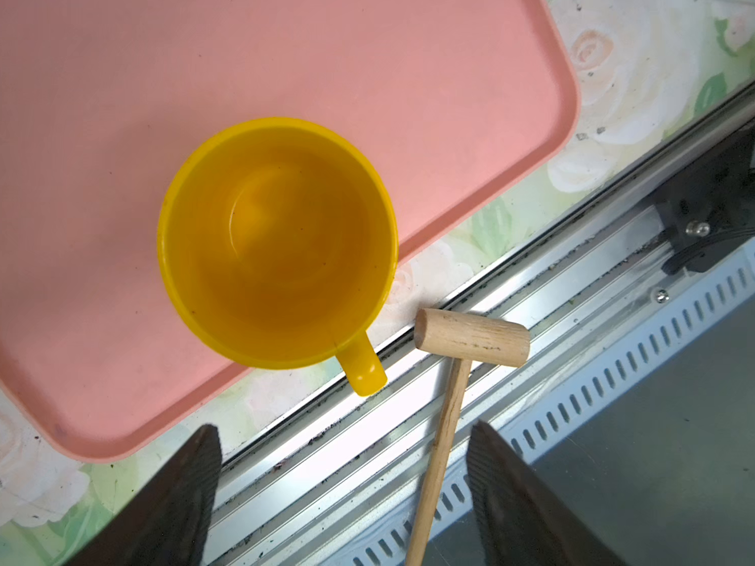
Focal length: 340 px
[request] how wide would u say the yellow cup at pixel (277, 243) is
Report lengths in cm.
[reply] To grasp the yellow cup at pixel (277, 243), the gripper must open about 8.0 cm.
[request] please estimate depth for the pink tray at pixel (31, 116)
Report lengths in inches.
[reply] The pink tray at pixel (31, 116) appears at a camera distance of 7.4 in.
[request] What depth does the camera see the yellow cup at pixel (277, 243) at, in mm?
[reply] The distance from the camera to the yellow cup at pixel (277, 243) is 204 mm.
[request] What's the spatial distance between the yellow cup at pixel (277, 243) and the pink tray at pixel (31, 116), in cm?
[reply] Measured point to point, the yellow cup at pixel (277, 243) and the pink tray at pixel (31, 116) are 14.8 cm apart.
